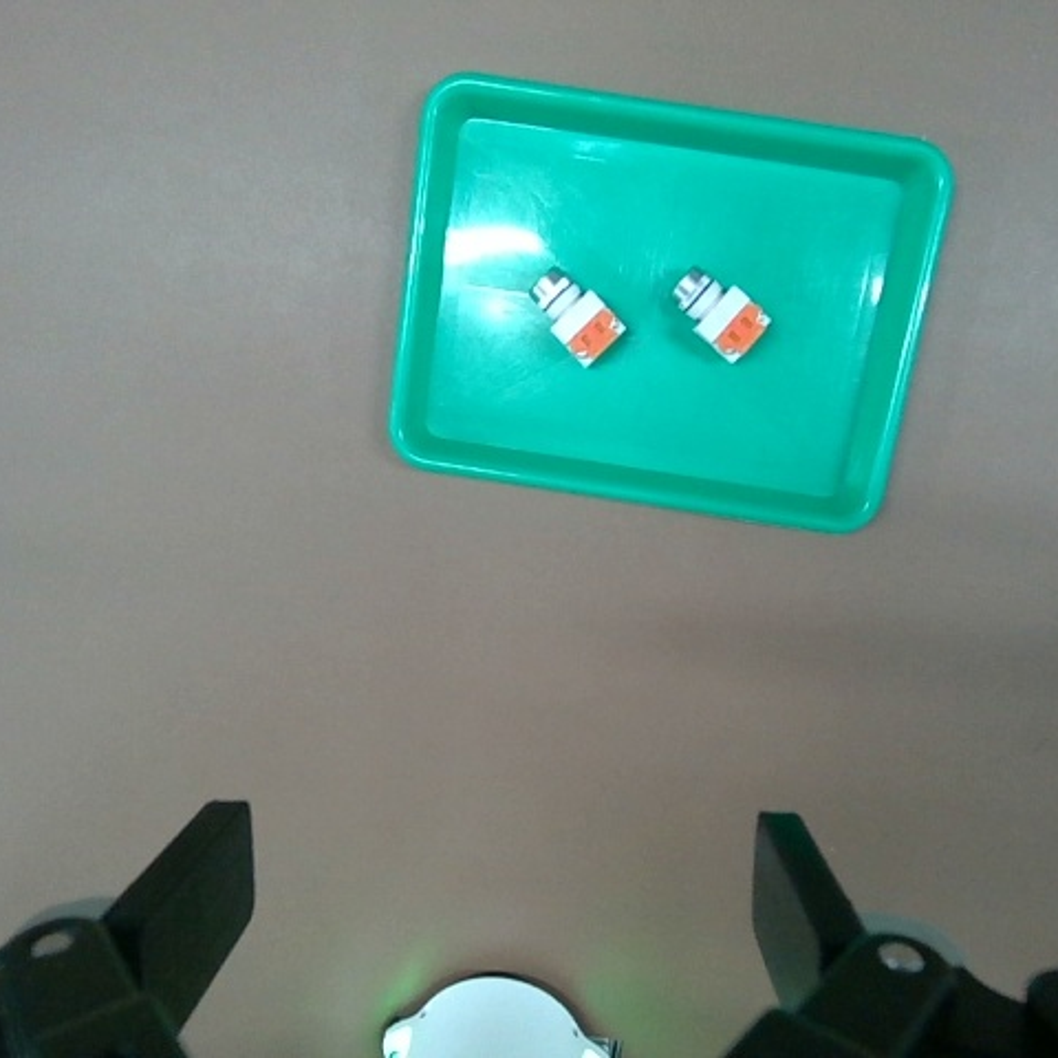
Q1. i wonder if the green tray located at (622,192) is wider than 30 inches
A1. nope

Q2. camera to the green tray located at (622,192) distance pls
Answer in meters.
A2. 0.561 meters

